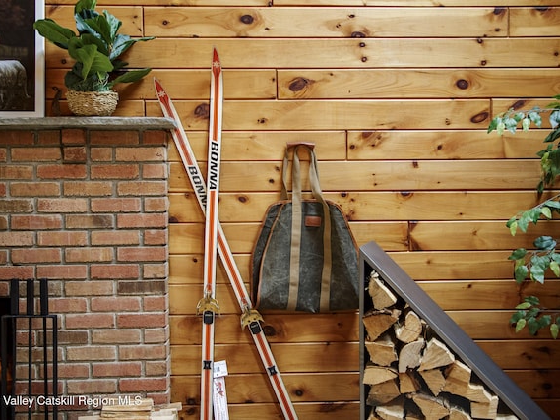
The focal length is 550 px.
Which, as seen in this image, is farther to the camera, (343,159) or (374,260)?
(343,159)

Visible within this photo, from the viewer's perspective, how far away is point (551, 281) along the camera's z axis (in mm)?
2277

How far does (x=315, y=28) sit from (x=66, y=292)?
4.61ft

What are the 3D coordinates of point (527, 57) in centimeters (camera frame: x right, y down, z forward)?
(100, -62, 224)

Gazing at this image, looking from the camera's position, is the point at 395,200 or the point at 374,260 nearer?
the point at 374,260

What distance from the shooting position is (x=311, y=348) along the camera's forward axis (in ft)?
7.32

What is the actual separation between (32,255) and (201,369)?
0.78 meters

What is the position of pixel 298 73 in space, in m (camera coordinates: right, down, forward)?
(0.07, -0.54, 2.19)

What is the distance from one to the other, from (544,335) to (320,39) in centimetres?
151

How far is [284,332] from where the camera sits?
222cm

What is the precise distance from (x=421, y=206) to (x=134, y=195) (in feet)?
3.73

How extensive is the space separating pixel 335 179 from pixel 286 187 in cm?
20

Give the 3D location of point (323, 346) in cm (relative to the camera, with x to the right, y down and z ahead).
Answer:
(18, 55, 223)

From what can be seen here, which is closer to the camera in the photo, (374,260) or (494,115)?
(374,260)

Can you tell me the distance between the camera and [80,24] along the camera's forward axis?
6.33ft

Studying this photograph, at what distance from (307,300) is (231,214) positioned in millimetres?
452

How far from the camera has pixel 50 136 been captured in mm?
2045

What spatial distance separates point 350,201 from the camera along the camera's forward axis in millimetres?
2219

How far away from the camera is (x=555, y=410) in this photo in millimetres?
2285

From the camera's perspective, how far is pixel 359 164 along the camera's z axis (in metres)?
2.22

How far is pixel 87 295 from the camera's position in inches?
81.6
